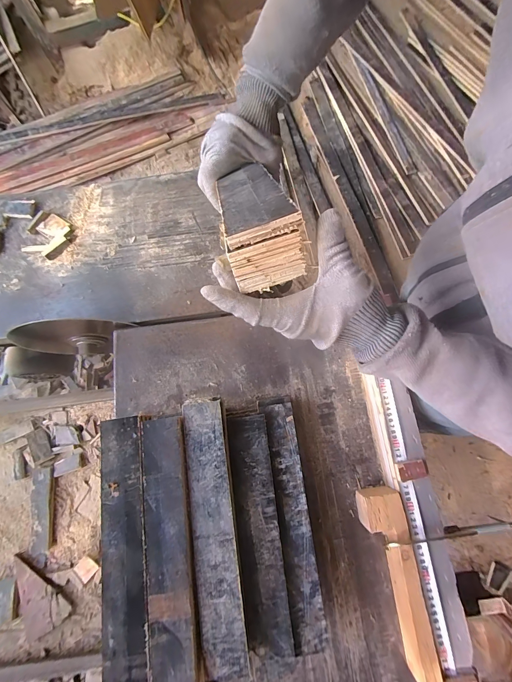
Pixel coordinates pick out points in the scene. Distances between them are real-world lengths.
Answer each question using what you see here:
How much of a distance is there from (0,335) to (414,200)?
1.801 m

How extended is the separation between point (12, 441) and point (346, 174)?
182.7cm

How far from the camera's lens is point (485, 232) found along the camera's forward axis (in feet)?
0.753

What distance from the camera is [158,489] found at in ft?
1.499

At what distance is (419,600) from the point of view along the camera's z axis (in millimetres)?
455

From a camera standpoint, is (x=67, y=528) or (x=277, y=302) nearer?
(x=277, y=302)

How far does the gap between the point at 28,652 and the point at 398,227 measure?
1870 mm

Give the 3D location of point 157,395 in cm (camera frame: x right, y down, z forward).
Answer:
(-20.1, 11.2, 59.7)

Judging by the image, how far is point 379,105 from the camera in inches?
68.46

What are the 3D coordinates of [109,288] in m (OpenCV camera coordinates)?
(-0.330, -0.118, 0.664)

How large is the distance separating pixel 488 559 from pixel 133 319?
5.079ft

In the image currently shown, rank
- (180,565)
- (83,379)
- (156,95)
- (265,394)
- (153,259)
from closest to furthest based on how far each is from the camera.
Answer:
(180,565) < (265,394) < (153,259) < (83,379) < (156,95)

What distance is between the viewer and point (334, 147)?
5.550 feet

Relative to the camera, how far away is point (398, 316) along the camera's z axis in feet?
0.913

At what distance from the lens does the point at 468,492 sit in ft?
3.996

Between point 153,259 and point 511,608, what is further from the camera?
point 511,608

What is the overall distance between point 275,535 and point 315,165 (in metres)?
1.795

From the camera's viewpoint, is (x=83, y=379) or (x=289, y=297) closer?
(x=289, y=297)

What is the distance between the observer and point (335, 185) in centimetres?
160.9

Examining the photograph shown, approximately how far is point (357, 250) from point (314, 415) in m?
1.166

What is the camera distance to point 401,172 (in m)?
1.627

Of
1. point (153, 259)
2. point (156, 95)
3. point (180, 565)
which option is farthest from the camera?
point (156, 95)

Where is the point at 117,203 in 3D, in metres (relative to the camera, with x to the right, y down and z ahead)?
(-0.342, -0.340, 0.728)
